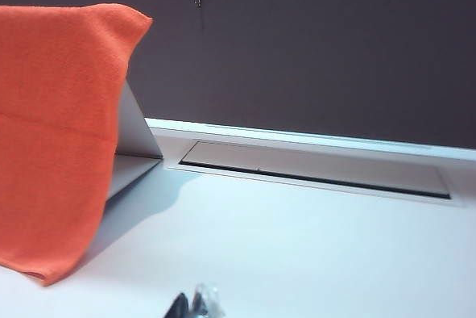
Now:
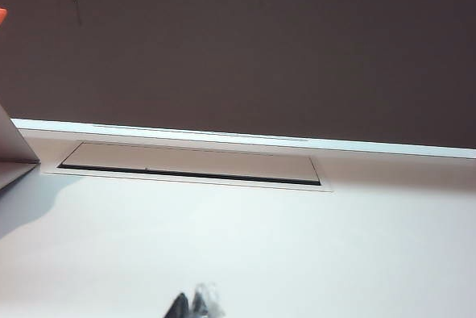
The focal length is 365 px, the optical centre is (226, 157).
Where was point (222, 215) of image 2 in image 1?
[339, 224]
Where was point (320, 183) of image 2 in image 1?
[449, 197]
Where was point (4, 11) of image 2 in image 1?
[150, 20]
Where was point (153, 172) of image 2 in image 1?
[263, 173]
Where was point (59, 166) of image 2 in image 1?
[179, 163]
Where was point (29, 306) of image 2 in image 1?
[161, 291]
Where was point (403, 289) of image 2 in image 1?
out of view
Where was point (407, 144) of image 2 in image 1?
out of view
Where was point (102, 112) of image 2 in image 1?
[216, 113]
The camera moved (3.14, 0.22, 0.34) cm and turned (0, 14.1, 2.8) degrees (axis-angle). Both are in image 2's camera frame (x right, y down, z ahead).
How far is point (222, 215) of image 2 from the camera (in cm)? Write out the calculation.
In image 1: (339, 224)
Lens distortion: small
With the camera's turn undone = (339, 224) rotated by (0, -14.1, -2.8) degrees = (249, 218)
Disparity in x = 249 - 222 = 27 px
Pixels from centre = 249 - 226 = 23 px
Depth = (focal length * move right - pixels from centre * move ahead) / disparity = (365 * 3.14 - 23 * 0.34) / 27 = (1146.1 - 7.82) / 27 = 1138.28 / 27 = 42.2 cm
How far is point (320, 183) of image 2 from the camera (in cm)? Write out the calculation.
In image 1: (449, 197)
Lens distortion: small
With the camera's turn undone = (449, 197) rotated by (0, -14.1, -2.8) degrees = (341, 185)
Disparity in x = 341 - 320 = 21 px
Pixels from centre = 341 - 226 = 115 px
Depth = (focal length * move right - pixels from centre * move ahead) / disparity = (365 * 3.14 - 115 * 0.34) / 21 = (1146.1 - 39.1) / 21 = 1107 / 21 = 52.7 cm
